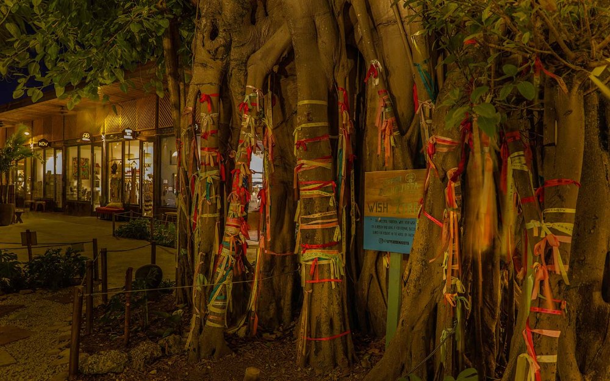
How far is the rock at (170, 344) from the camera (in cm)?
377.3
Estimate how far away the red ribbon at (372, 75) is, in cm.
358.4
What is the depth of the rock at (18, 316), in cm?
521.1
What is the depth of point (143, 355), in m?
3.584
